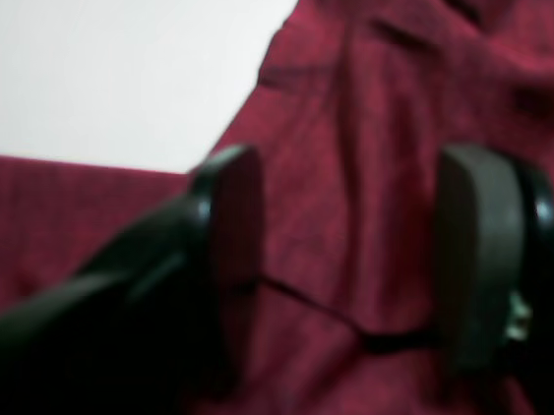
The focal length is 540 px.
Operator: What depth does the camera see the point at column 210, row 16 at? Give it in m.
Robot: 0.162 m from the camera.
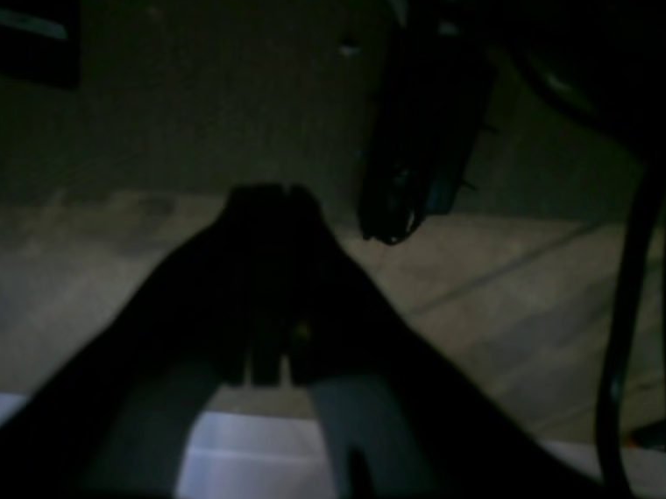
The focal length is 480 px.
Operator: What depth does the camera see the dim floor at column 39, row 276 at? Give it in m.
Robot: 0.691 m from the camera.
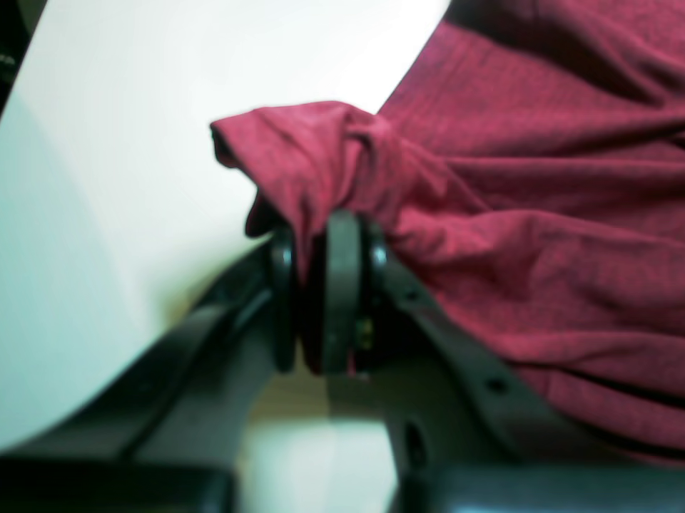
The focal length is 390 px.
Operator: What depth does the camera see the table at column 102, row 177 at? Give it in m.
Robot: 0.196 m from the camera.
